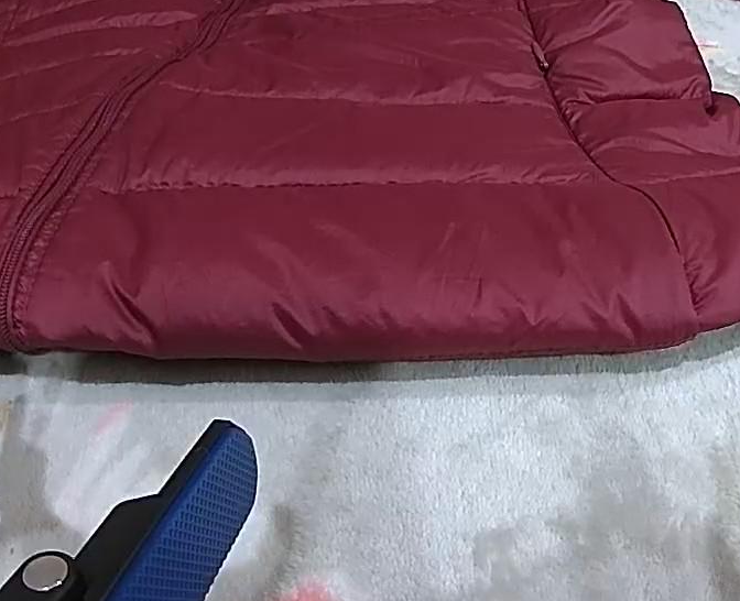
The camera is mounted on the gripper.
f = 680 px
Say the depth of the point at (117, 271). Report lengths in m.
0.171 m
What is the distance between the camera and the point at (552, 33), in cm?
26.8 cm
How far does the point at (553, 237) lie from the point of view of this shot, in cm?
17.0 cm
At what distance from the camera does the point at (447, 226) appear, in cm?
17.5 cm
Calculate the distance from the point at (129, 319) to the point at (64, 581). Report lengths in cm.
9.8 cm
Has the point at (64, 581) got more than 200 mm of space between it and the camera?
no
